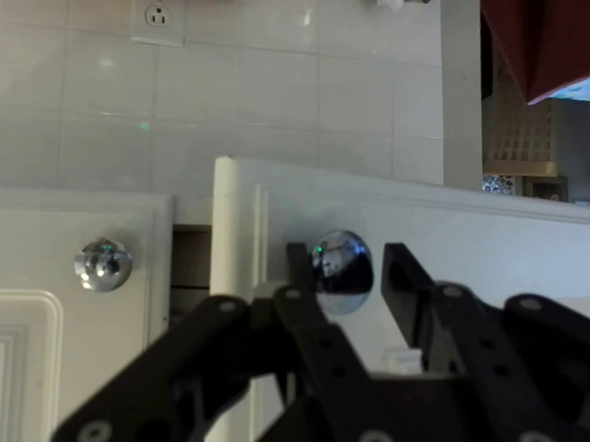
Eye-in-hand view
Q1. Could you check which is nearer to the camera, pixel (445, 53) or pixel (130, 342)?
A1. Pixel (130, 342) is closest.

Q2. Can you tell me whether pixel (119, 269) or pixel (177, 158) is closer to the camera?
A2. Pretty sure it's pixel (119, 269).

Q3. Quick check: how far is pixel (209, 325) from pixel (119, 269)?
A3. Around 6.5 inches, point to point.

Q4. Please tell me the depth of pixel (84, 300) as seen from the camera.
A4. The camera is 10.1 inches from pixel (84, 300).

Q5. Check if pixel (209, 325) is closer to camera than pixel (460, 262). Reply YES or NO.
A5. YES

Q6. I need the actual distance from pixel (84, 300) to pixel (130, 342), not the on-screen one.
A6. Approximately 1.4 inches.

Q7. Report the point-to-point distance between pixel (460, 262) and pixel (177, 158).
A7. Roughly 16.2 inches in a straight line.

